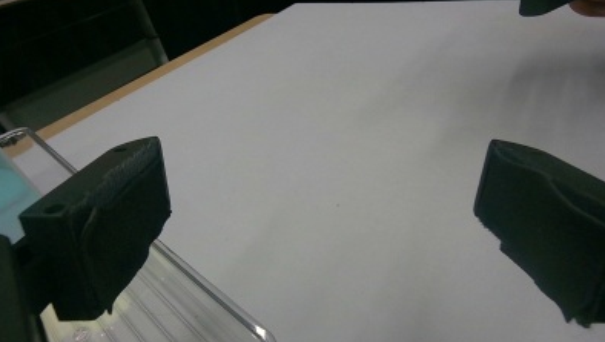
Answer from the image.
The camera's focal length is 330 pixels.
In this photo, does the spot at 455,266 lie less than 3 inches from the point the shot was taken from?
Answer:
No.
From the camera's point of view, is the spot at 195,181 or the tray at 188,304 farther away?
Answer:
The spot at 195,181.
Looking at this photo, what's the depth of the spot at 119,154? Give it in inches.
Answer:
Around 3.1 inches.
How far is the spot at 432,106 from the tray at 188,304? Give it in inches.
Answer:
Around 9.8 inches.
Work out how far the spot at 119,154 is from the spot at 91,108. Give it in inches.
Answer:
Around 18.9 inches.
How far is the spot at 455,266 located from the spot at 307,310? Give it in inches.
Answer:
Around 3.2 inches.
